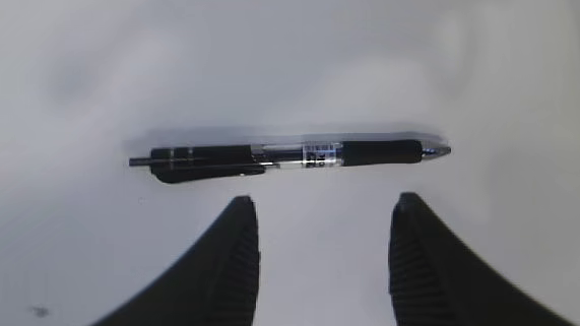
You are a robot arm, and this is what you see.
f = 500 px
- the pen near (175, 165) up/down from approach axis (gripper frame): 3.9 cm down.
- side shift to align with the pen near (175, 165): 6.2 cm to the left.
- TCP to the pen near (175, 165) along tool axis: 8.7 cm.
